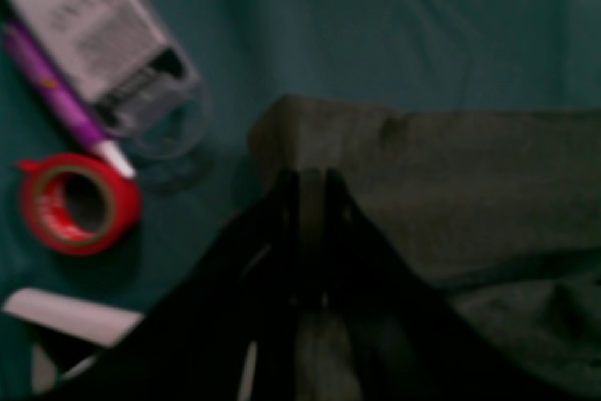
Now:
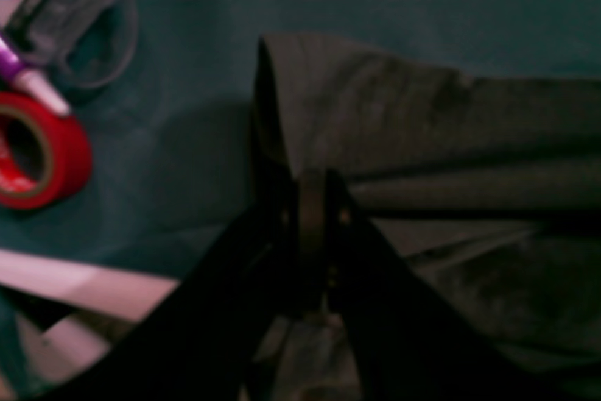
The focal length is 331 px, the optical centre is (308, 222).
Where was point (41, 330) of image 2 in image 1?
[61, 370]
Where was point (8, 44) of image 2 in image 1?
[91, 117]
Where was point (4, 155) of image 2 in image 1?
[59, 205]
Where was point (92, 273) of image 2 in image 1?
[124, 316]
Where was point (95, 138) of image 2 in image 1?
[148, 196]
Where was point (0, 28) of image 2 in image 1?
[87, 103]
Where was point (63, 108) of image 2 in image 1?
[130, 172]
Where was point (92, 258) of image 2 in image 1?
[124, 301]
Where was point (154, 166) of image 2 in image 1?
[198, 224]
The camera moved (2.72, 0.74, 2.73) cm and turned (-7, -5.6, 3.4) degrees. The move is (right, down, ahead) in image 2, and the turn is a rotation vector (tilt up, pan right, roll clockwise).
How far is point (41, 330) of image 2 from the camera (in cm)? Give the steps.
Same point in image 1: (61, 370)
Lens distortion: small
Without the rotation = (61, 370) rotated by (7, 5.6, -3.4) degrees = (125, 328)
Parallax in x = 125 − 41 = 84 px
Pixels from centre = 125 − 308 = -183 px
Depth = (focal length × move right − pixels from centre × move ahead) ÷ parallax = (331 × 2.72 − (-183) × 2.73) ÷ 84 = (900.32 − (-499.59)) ÷ 84 = 1399.91 ÷ 84 = 16.7 cm
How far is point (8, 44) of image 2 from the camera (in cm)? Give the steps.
Same point in image 1: (91, 117)
Lens distortion: too large to triangulate
Estimated depth ≈ 12.1 cm
